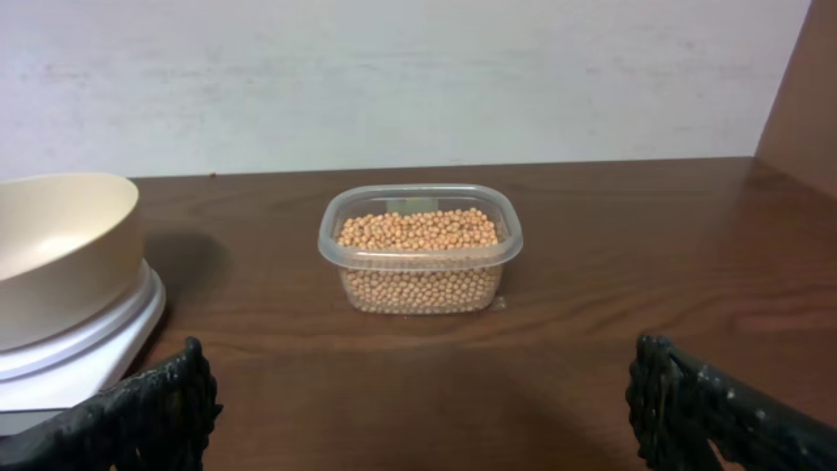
[request] Would you be wrong to say the scale at (x=66, y=366) is in neither the centre nor the left of the picture?
[reply] yes
[request] If the bowl at (x=71, y=233) gets towed away from the middle of the image, which side goes last, left or right?
[reply] right
